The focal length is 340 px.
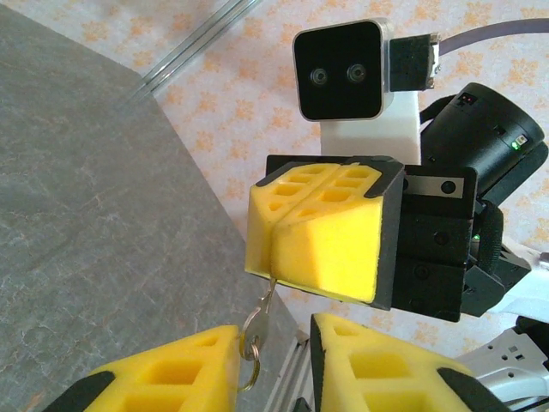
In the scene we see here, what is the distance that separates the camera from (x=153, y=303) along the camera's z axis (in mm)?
406

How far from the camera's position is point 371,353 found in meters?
0.071

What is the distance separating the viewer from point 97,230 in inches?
15.62

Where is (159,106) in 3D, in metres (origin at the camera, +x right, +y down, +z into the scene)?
(-0.261, -0.236, 0.795)

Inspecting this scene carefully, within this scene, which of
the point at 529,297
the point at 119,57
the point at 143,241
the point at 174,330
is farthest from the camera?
the point at 119,57

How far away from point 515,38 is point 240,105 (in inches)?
22.60

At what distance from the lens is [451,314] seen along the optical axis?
0.139 meters

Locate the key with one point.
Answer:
[266, 302]

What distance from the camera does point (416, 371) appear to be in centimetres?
6.2

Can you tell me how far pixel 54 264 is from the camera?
322mm

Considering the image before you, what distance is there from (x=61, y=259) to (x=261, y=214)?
0.309m

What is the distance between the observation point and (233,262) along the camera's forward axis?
0.655 meters

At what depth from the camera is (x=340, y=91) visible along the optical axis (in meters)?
0.156

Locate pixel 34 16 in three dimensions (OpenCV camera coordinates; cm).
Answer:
(-38.3, -30.9, 54.4)

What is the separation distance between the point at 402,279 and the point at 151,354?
0.115 meters

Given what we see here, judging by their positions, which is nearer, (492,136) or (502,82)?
(492,136)

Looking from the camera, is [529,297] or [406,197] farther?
[529,297]

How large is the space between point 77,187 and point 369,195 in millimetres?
403
